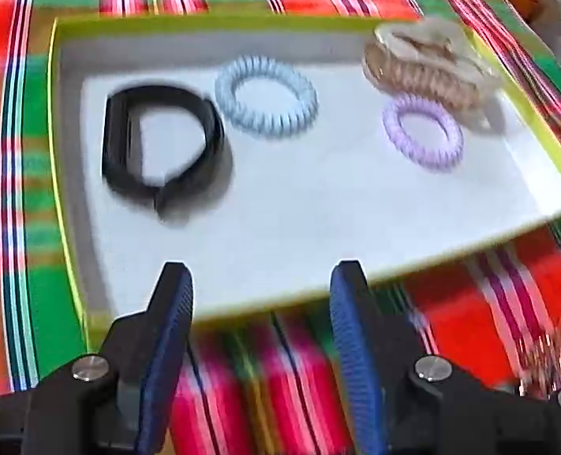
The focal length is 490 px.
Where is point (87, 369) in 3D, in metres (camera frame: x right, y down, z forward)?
(-0.034, 0.026, 0.079)

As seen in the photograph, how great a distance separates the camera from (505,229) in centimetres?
25.9

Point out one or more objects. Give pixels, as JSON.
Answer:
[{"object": "pale blue spiral hair tie", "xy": [267, 98]}, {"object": "black band bracelet", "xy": [160, 153]}, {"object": "lilac spiral hair tie", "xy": [422, 132]}]

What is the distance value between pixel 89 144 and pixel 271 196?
87 mm

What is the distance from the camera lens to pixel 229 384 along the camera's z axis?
174 millimetres

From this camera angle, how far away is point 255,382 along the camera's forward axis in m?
0.178

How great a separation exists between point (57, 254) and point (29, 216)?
0.021m

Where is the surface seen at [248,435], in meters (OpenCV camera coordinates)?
(-0.011, 0.078, 0.168)

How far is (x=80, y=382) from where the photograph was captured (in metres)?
0.076

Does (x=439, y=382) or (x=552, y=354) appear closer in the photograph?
(x=439, y=382)

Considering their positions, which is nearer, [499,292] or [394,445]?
[394,445]

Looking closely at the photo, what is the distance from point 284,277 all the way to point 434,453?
0.140 metres

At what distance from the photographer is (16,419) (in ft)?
0.236

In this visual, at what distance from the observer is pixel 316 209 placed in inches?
8.89

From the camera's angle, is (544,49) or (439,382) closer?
(439,382)

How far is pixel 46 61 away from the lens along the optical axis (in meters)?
0.219

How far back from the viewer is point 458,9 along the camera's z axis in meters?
0.379

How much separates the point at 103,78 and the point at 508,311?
241 mm
